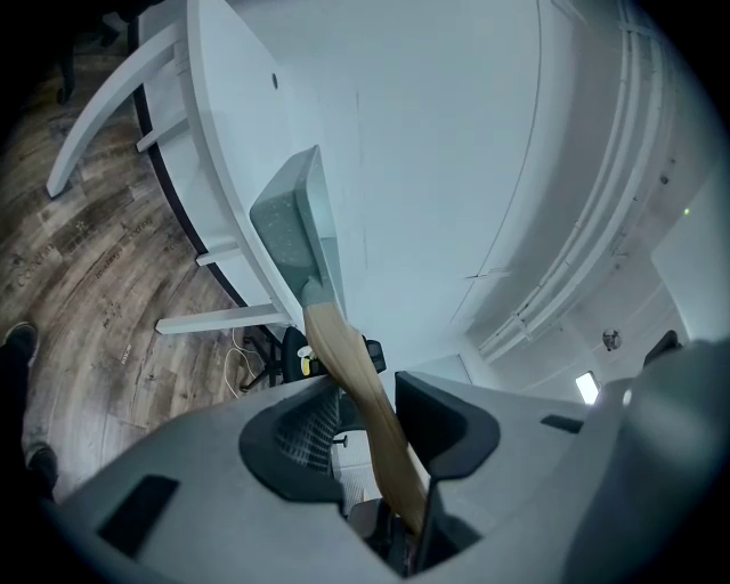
<question>Tell me the distance between the point at (486, 277) and the point at (502, 197). I need it in millimetres.</question>
<answer>Around 879 mm.</answer>
<question>What depth would a depth sensor at the camera report for the point at (391, 149)? I need it in millimetres.</question>
<answer>Around 693 mm.</answer>
<question>Work out whether the handle or the point at (484, 275) is the more distant one.</question>
<answer>The point at (484, 275).</answer>
